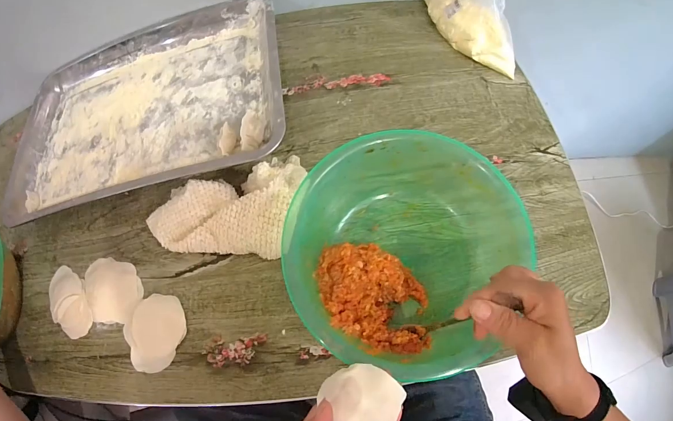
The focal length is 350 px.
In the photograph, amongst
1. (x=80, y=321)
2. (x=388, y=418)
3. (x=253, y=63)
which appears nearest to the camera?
(x=388, y=418)

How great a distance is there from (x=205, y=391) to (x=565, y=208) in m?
0.49

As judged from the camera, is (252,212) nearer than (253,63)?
Yes

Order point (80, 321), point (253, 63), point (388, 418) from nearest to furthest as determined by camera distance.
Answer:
1. point (388, 418)
2. point (80, 321)
3. point (253, 63)

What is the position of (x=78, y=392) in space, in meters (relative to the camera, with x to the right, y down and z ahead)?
(-0.330, 0.225, 0.312)

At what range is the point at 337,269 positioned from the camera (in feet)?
1.11

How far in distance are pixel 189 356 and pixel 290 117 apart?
324 millimetres

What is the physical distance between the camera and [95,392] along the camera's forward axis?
0.31 metres

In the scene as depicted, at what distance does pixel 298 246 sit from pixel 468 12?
1.446 ft

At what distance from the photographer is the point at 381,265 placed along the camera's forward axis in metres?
0.33

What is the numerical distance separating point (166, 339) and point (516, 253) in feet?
1.25

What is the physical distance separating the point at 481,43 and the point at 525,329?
1.427ft

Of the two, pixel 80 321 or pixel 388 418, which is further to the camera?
pixel 80 321

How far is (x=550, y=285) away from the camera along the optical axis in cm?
21.7

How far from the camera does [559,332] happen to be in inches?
7.98

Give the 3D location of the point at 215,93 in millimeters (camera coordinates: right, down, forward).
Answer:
(-175, -175, 478)

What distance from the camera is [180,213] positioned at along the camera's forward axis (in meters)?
0.37

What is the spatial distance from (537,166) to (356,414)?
37.9cm

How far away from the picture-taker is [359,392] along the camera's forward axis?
0.814ft

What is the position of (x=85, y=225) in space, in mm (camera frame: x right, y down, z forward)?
(-354, 13, 406)

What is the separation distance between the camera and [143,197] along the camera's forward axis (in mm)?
421

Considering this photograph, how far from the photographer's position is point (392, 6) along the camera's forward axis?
0.55m

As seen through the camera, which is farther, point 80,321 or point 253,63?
point 253,63
